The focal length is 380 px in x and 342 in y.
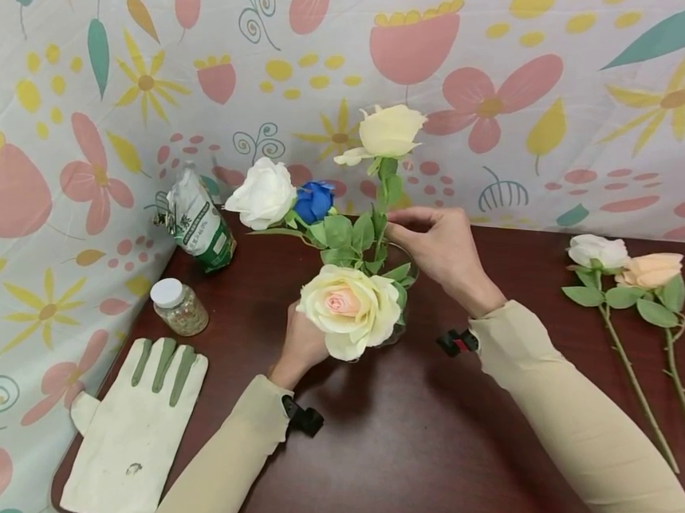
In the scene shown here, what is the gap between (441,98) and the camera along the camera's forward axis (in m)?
0.48

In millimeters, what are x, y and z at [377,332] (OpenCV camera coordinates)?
(28, 68, 311)

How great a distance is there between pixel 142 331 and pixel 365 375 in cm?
36.9

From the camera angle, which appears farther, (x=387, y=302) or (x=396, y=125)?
(x=396, y=125)

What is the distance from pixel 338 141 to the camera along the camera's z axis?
0.56 metres

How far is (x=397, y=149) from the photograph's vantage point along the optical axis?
0.40m

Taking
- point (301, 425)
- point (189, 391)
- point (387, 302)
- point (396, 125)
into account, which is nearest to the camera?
point (387, 302)

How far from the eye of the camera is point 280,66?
17.87 inches

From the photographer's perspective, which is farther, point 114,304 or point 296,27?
point 114,304

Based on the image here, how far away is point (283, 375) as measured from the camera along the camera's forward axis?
46.8 centimetres

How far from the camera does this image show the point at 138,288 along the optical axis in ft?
1.89

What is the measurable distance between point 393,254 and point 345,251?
3.15 inches

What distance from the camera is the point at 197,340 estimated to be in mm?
588

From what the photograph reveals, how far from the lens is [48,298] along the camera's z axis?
1.271ft

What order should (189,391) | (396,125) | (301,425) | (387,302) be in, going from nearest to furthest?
(387,302) → (396,125) → (301,425) → (189,391)

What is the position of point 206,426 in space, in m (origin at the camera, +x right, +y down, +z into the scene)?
(-0.186, 0.262, 0.503)

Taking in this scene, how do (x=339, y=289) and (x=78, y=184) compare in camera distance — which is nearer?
(x=339, y=289)

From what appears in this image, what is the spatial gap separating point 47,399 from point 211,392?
0.21m

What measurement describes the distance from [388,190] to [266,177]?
0.15 metres

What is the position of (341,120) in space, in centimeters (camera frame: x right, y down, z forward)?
(-0.2, -20.6, 51.9)

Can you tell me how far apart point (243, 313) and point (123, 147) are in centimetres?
33.3

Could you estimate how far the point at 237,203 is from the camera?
38.3 cm

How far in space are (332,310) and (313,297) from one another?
0.75 inches
